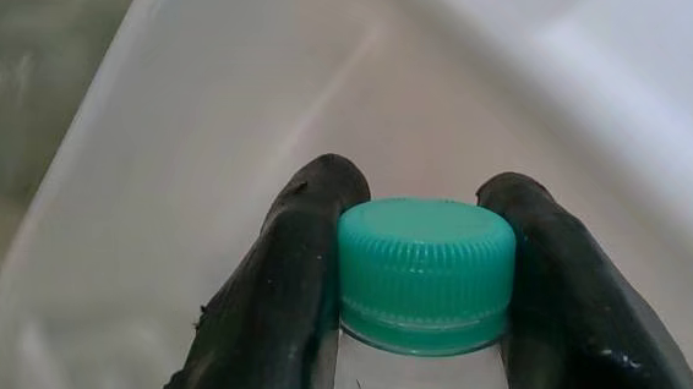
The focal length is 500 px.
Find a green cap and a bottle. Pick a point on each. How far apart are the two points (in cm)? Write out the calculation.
Green cap: at (426, 264), depth ≈ 6.8 cm
Bottle: at (398, 237), depth ≈ 7.1 cm
Offset across the image ≈ 0.5 cm
Depth offset = 7.1 - 6.8 = 0.3 cm
Distance = √(offset across the image² + depth offset²) = √(0.5² + 0.3²) = 0.6 cm
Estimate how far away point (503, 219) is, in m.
0.079
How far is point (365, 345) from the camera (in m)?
0.074
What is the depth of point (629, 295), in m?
0.062
